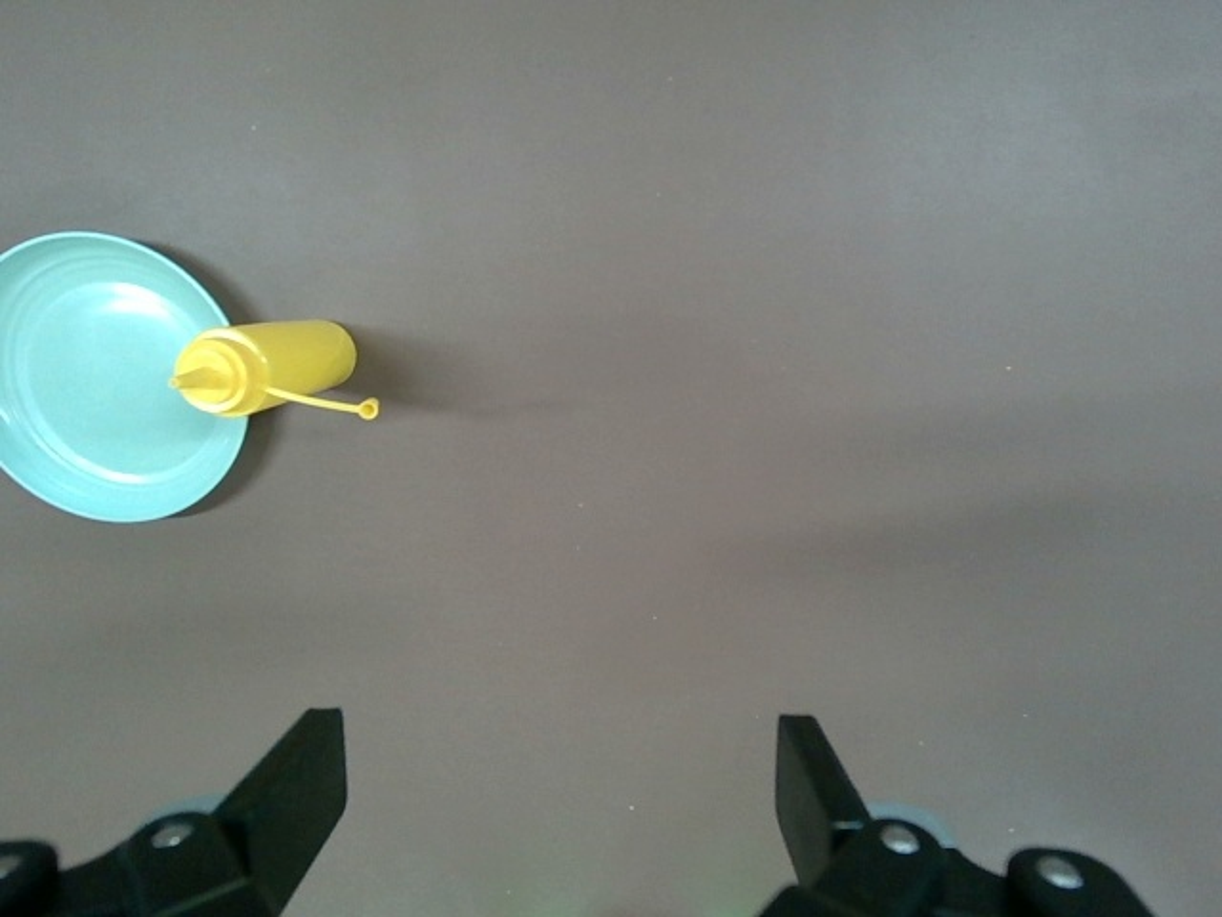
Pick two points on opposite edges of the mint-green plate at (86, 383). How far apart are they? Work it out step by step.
True size: about 19.5 cm
Edges: (124, 239), (124, 520)
Size in the image = 520 - 239 = 281 px
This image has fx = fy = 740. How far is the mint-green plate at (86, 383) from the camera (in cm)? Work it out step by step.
Depth = focal length * true size / size in the image = 740 * 19.5 / 281 = 51.4 cm
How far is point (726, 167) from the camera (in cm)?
49.4
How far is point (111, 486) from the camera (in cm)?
53.1
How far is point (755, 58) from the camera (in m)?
0.479
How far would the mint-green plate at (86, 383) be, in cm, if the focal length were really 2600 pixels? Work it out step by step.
Depth = focal length * true size / size in the image = 2600 * 19.5 / 281 = 180.4 cm
